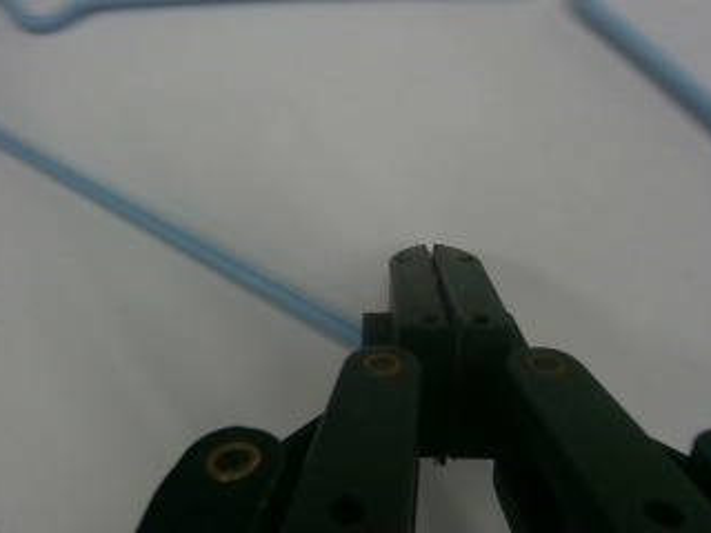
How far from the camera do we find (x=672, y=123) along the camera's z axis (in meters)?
0.108

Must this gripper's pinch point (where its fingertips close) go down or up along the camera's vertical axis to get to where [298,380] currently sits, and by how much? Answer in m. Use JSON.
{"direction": "down", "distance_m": 0.021}

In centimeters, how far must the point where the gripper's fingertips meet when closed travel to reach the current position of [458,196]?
2.6

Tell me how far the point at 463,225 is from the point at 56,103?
12.5 centimetres

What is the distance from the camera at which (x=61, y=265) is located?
0.453 ft

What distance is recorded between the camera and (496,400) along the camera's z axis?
2.81 inches

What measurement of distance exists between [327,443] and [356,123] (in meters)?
0.092

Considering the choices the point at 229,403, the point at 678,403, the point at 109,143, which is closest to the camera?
the point at 678,403

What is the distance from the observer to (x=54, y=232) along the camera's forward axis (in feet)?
0.461

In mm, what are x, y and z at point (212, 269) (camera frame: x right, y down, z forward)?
(-37, 1, 128)

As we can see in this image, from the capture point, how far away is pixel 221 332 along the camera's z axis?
124mm

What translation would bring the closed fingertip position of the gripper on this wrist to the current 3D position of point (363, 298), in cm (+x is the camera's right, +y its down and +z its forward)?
(-1.4, 0.1, 0.6)

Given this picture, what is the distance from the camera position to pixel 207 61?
13.9cm

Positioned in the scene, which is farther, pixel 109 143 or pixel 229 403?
pixel 109 143

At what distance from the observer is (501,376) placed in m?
0.068

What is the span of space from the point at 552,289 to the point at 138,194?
111mm

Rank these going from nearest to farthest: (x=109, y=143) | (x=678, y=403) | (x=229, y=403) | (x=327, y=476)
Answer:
1. (x=327, y=476)
2. (x=678, y=403)
3. (x=229, y=403)
4. (x=109, y=143)

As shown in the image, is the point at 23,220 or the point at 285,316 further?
the point at 23,220

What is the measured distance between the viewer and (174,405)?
0.123 m

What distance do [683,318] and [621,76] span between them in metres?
0.059

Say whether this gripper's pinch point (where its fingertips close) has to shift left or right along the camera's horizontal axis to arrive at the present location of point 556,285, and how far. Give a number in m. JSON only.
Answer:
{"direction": "right", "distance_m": 0.030}

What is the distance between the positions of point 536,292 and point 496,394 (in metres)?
0.045

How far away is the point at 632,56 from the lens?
113 millimetres

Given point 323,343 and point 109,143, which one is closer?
point 323,343

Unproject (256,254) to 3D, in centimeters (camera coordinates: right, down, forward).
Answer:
(-2.5, -0.3, 12.6)

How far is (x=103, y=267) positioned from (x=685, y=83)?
15.5cm

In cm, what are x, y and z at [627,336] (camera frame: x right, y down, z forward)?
(6.0, 1.5, 10.3)
